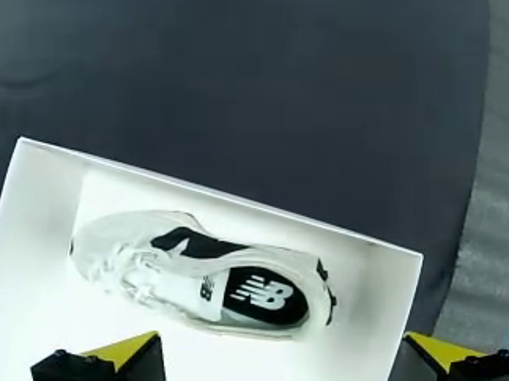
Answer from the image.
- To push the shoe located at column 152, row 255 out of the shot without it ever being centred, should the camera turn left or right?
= right
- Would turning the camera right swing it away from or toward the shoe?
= away from
